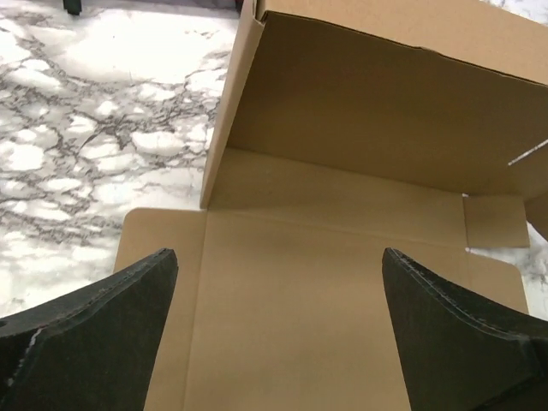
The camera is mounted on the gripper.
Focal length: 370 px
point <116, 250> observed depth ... 10.4 inches
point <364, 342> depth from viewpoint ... 11.3 inches
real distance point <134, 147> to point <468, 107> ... 9.8 inches
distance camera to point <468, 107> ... 9.6 inches
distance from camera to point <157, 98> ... 12.5 inches
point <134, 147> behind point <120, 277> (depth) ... 7.3 inches
